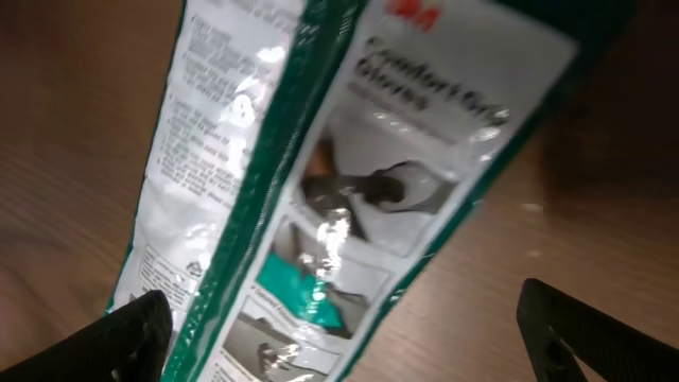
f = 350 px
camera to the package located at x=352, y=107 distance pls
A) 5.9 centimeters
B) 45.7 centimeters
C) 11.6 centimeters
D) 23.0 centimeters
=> C
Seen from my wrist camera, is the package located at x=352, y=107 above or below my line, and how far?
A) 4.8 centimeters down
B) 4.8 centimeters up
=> B
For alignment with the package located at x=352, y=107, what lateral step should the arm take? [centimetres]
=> 0.5 centimeters to the right
